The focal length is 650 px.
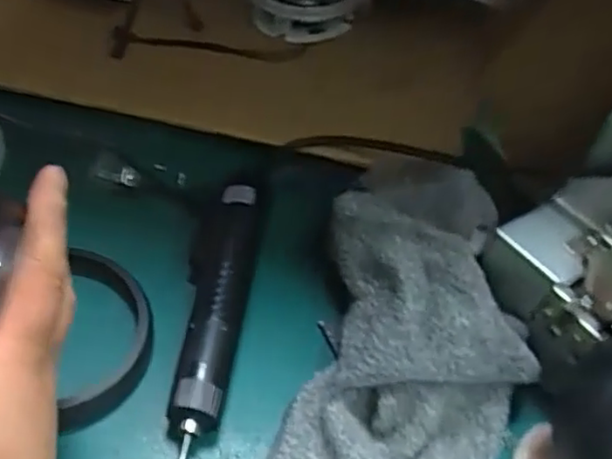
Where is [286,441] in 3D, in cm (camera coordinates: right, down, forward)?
(-1.2, 12.8, 37.5)

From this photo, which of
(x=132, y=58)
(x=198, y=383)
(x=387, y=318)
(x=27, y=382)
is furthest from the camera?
(x=132, y=58)

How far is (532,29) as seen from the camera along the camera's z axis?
61.6 cm

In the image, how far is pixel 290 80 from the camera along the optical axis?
67.5 centimetres

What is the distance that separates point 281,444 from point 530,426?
0.490 feet

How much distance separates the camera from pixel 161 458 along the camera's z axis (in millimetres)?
364

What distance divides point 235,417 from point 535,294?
0.642ft

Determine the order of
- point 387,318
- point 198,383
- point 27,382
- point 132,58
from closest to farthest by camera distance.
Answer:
point 27,382 → point 198,383 → point 387,318 → point 132,58

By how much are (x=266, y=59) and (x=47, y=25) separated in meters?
0.218

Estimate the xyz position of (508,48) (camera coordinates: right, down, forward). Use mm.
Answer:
(172, -154, 639)

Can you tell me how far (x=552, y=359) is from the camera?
0.410 m

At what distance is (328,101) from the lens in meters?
0.704

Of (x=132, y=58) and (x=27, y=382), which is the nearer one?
(x=27, y=382)

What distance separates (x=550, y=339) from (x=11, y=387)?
0.314 m

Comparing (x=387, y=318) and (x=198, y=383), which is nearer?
(x=198, y=383)

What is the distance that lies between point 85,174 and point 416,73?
1.139 ft

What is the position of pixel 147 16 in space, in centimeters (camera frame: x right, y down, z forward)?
(-15.7, -20.1, 63.9)

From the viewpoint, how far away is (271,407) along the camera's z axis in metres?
0.401

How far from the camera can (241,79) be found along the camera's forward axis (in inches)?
26.20

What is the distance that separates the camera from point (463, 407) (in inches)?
15.27

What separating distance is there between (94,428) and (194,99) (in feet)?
1.307

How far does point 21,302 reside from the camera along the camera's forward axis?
0.243 metres

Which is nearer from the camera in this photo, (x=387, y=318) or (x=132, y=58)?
(x=387, y=318)
